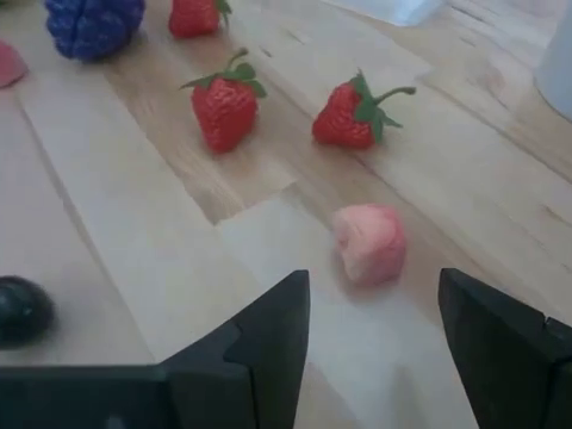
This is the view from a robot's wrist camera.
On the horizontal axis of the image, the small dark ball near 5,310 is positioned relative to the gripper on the left.
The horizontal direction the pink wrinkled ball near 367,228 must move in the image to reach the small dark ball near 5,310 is left.
